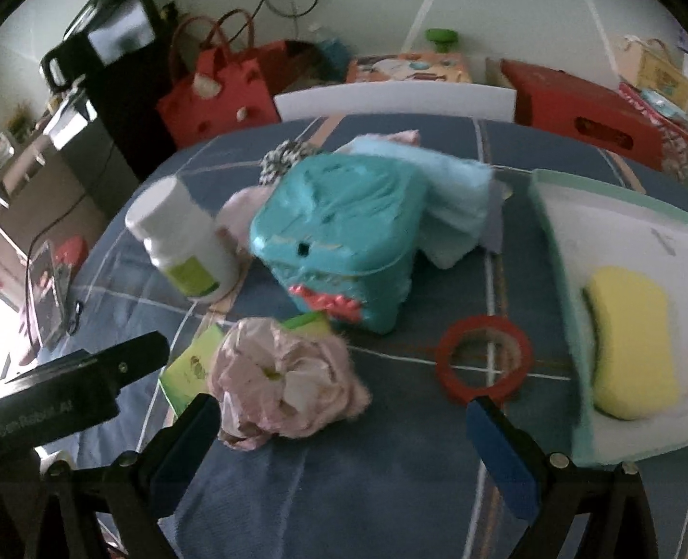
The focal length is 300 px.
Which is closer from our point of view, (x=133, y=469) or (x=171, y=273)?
(x=133, y=469)

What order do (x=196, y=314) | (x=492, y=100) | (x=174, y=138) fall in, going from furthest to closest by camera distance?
1. (x=174, y=138)
2. (x=492, y=100)
3. (x=196, y=314)

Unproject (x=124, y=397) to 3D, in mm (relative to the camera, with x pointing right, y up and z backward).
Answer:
(-191, -96, -189)

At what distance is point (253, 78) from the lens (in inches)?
16.76

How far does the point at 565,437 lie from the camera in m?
0.117

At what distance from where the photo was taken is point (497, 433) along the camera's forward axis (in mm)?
74

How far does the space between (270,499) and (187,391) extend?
8.5 centimetres

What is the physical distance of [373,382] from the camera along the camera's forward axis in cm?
16.5

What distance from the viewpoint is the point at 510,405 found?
138 mm

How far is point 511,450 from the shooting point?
2.54 inches

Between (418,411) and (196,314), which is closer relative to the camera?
(418,411)

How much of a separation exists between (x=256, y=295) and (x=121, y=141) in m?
0.585

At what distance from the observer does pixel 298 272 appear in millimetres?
143

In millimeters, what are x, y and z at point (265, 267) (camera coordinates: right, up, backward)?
(-65, 10, -241)

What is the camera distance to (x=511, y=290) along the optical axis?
0.181m

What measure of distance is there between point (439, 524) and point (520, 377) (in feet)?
0.296

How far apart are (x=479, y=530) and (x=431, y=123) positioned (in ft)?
1.390

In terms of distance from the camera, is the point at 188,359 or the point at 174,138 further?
the point at 174,138

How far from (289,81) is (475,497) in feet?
2.201

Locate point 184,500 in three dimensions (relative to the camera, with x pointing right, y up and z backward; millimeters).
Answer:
(-106, -141, -132)

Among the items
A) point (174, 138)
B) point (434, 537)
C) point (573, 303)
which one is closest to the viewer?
point (434, 537)

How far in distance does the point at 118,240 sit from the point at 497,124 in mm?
551

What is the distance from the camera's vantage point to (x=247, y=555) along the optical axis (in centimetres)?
10.7
